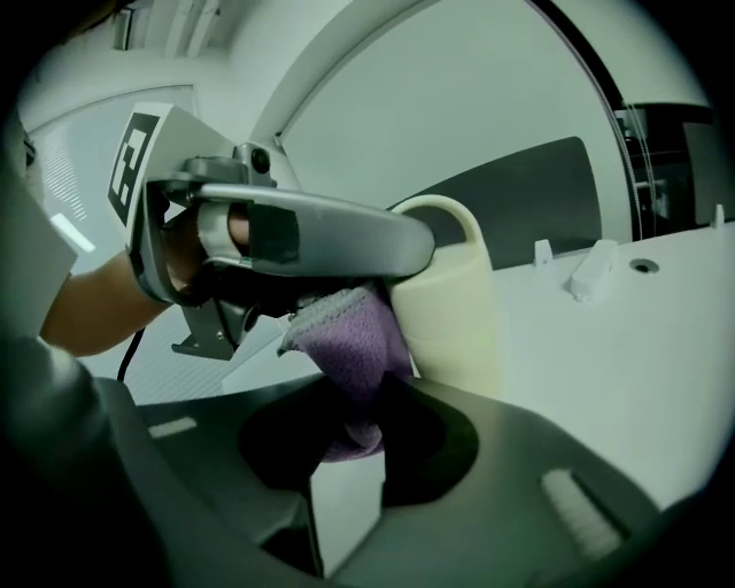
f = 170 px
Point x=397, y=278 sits 7.8 cm from the camera.
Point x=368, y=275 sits 6.8 cm from the camera.
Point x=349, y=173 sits 67.4 cm from the camera.
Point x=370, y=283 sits 9.1 cm from the camera.
